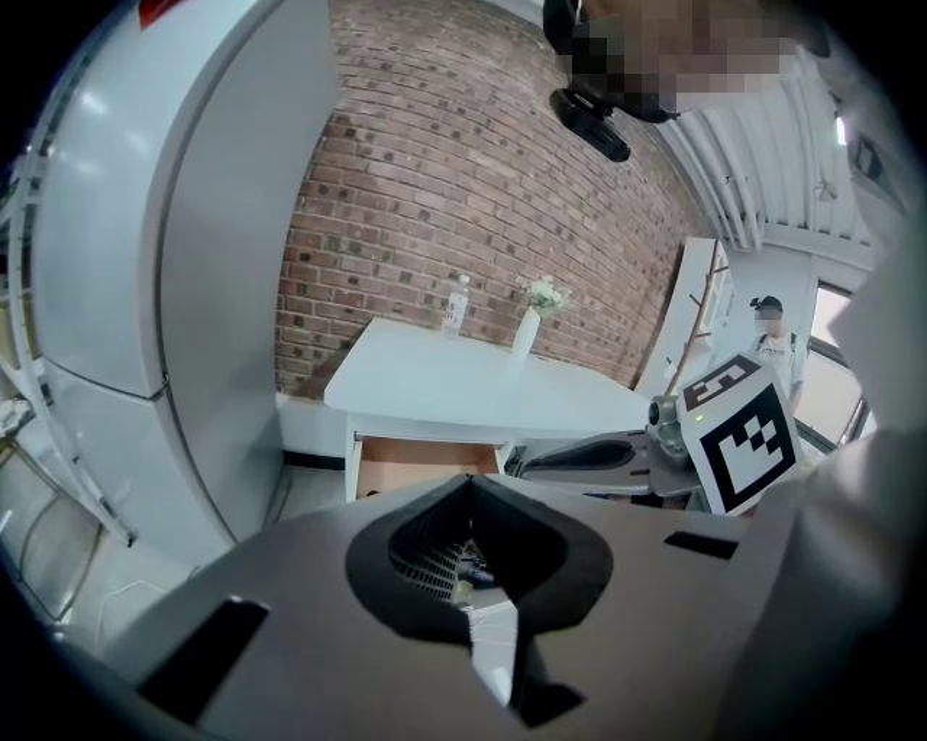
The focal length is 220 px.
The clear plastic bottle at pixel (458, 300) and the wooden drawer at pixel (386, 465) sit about 21 inches from each other.
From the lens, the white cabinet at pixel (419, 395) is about 13 inches away.
